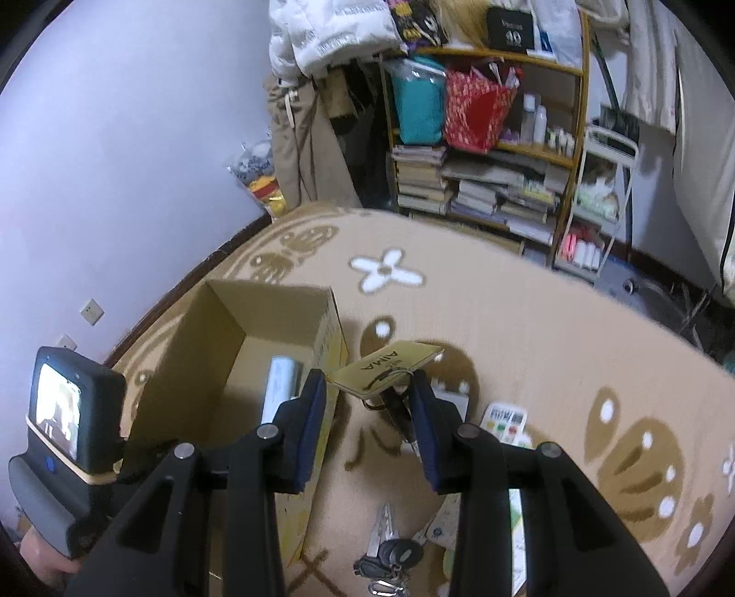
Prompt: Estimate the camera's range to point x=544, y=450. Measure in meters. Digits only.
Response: 0.064

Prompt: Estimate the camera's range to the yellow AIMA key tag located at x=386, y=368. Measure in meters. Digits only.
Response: 0.128

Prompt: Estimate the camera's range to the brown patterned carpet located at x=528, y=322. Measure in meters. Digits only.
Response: 0.313

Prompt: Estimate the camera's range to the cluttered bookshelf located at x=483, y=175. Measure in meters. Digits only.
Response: 0.881

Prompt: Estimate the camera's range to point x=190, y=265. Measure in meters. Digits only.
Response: 1.088

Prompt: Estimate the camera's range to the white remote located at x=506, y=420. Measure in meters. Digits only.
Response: 0.225

